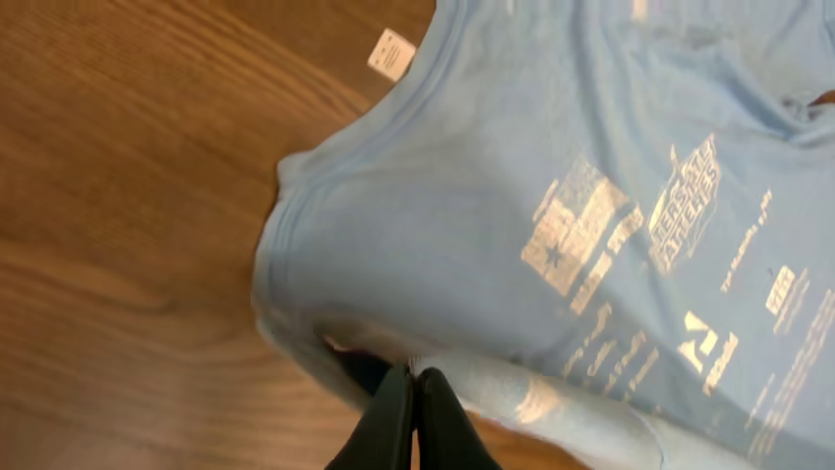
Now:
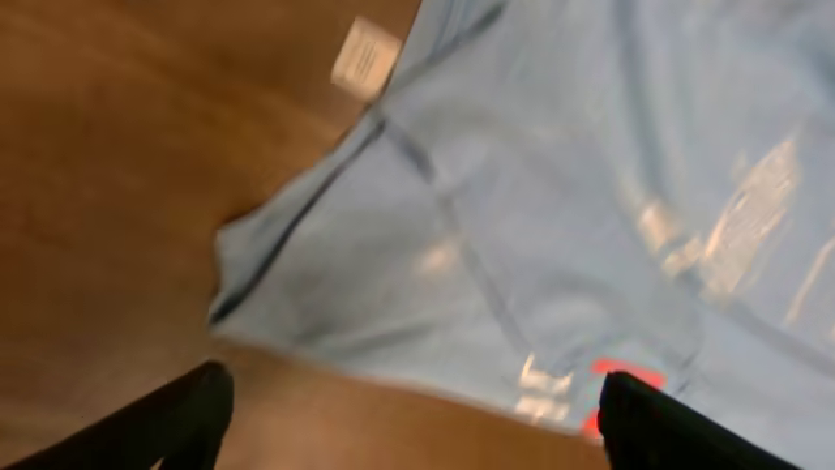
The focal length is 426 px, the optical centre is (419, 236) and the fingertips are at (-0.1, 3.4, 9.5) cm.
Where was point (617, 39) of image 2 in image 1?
[572, 53]
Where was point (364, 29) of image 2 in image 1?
[390, 38]
